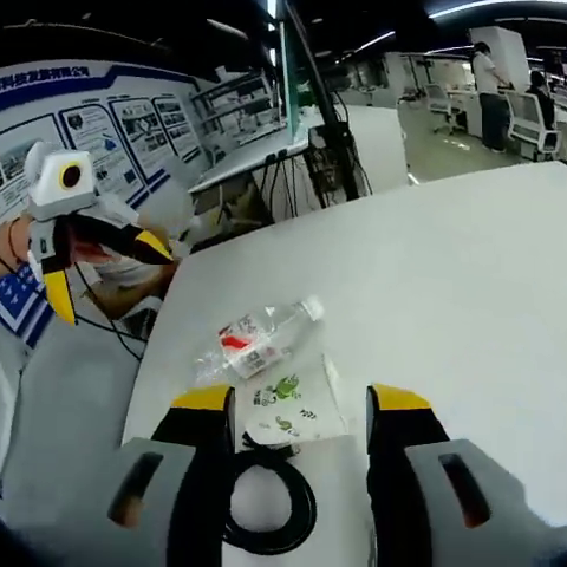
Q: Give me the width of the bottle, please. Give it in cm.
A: 5.9 cm
